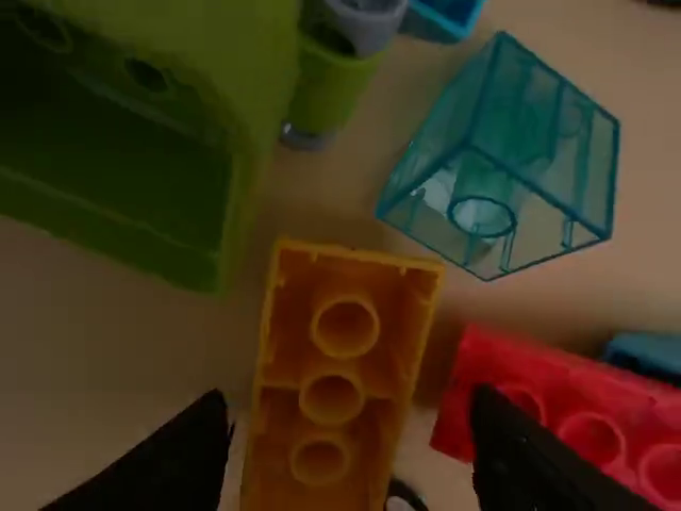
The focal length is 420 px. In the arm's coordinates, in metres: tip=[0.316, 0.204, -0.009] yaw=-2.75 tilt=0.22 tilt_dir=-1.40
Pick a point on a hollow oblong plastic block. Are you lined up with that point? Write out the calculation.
Hollow oblong plastic block: at (331, 398)
Where the gripper would land: (351, 410)
Error right in the picture ≈ -0.005 m
Error up in the picture ≈ 0.010 m
Picture right, in the arm's axes = (cos(yaw), sin(yaw)) = (cos(-2.75), sin(-2.75)) = (-0.924, -0.382)
Picture up, in the arm's axes = (-sin(yaw), cos(yaw)) = (0.382, -0.924)
Move = error right × picture right + error up × picture up = -0.005 × (-0.924, -0.382) + 0.010 × (0.382, -0.924) = (0.008, -0.007) m
New position = tip + move = (0.316, 0.204) + (0.008, -0.007) = (0.324, 0.197) m
Distance to move = √(0.008² + (-0.007)²) = 0.011 m
Lined up (within 0.02 m)? 0.011 < 0.02, so yes
